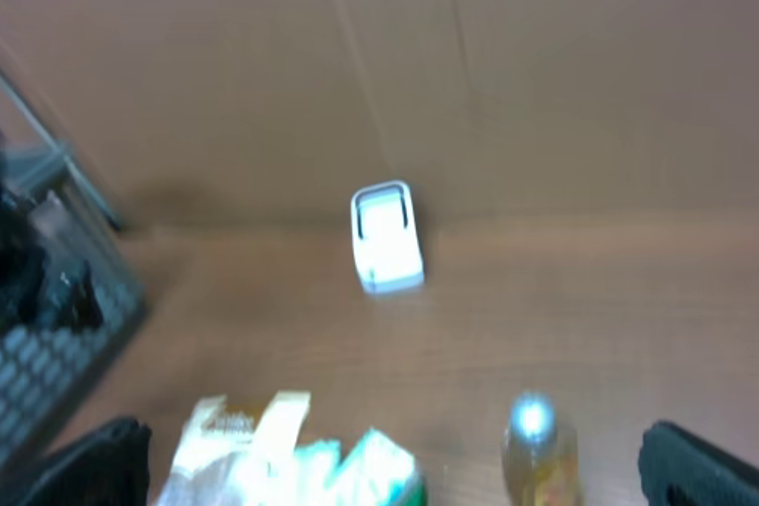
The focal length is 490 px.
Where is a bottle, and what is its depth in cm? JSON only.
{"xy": [540, 455], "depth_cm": 33.2}
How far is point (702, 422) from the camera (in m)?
0.444
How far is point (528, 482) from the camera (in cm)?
34.7
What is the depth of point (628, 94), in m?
0.559
